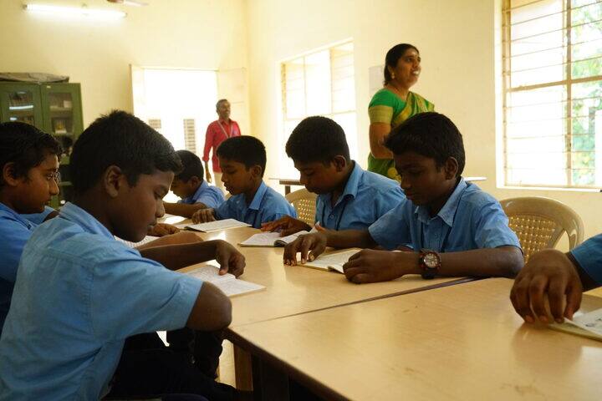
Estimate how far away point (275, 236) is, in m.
1.965
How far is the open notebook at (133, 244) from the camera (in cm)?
211.7
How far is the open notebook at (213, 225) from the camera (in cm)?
252.5
